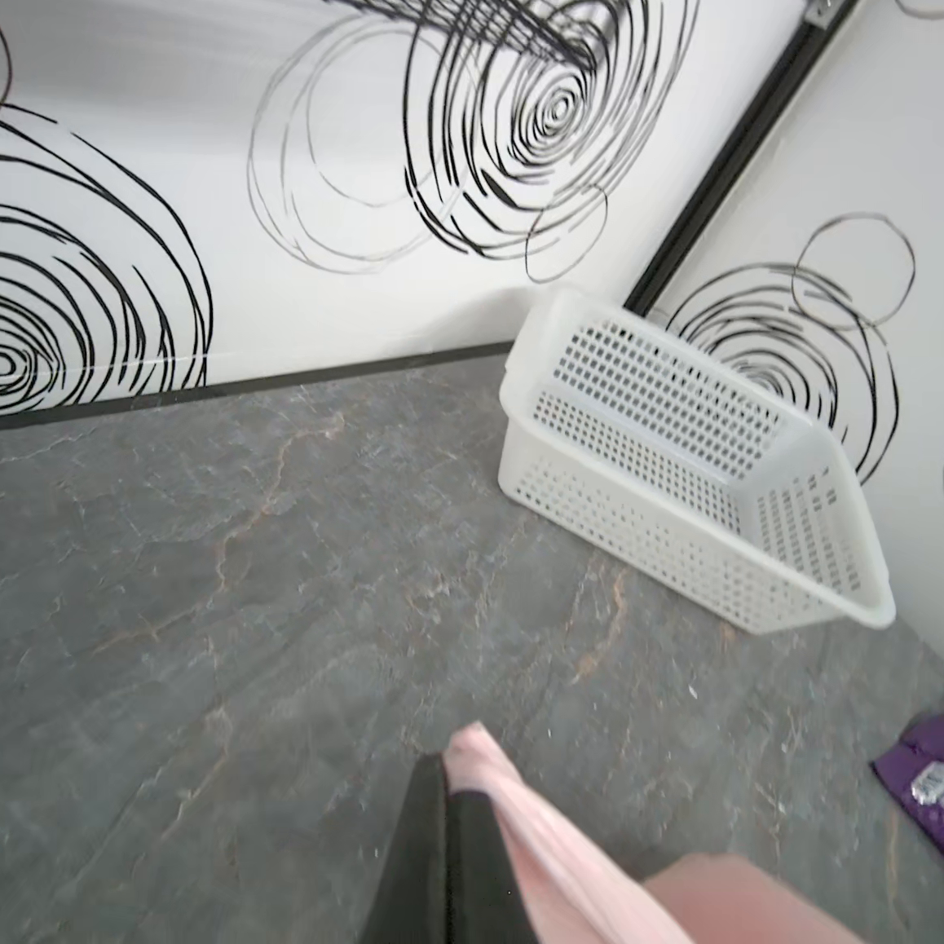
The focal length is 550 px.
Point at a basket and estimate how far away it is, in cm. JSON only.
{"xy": [657, 452], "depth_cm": 63.8}
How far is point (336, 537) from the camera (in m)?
0.418
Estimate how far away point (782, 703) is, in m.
0.470
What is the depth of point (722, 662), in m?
0.474
